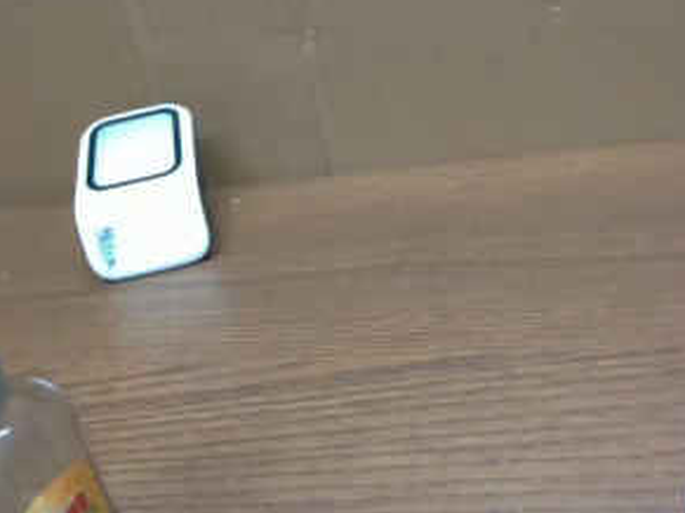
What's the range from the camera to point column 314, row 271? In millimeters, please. 515 millimeters
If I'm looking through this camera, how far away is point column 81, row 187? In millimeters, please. 549 millimeters
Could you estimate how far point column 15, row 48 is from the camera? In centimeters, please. 65.8 centimeters
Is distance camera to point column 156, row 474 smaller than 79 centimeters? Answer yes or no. yes
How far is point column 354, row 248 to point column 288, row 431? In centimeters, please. 18.1 centimeters
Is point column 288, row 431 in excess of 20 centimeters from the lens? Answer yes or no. yes
